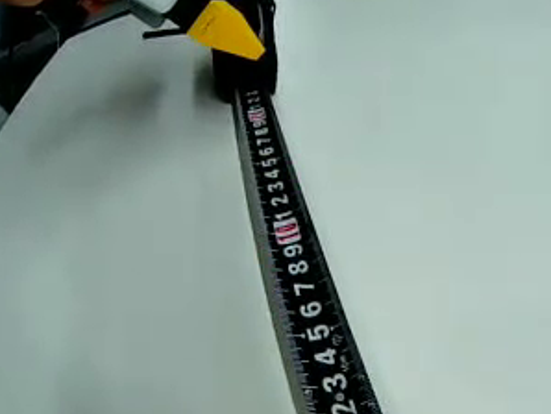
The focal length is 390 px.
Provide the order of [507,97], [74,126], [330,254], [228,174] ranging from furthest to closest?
[74,126] → [507,97] → [228,174] → [330,254]

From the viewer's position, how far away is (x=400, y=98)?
25.9 centimetres

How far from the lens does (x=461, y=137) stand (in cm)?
22.4

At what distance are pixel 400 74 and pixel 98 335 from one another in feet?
0.885

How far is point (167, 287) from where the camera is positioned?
0.582ft

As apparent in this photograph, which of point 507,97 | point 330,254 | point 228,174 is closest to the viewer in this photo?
point 330,254

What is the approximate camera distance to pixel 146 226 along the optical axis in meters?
0.207

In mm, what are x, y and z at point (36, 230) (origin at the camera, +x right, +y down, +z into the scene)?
(-159, 10, 223)

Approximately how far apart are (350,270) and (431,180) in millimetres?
75

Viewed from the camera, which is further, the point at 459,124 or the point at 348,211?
the point at 459,124

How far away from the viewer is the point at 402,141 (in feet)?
0.742

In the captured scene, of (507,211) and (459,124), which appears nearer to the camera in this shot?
(507,211)

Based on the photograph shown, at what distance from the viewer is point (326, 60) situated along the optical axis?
31.1cm

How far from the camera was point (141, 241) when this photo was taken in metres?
0.200

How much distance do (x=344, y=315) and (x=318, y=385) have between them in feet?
0.103

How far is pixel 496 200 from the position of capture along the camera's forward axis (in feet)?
0.608

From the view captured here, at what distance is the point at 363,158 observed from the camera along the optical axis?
0.219 m

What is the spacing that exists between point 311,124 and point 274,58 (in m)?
0.058

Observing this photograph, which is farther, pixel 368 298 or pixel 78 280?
pixel 78 280

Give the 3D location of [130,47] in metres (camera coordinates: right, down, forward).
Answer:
(-0.180, -0.190, 0.420)

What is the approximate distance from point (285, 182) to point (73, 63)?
0.397 metres

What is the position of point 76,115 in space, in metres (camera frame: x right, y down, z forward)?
(-0.185, -0.086, 0.319)

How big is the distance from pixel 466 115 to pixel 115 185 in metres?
0.235
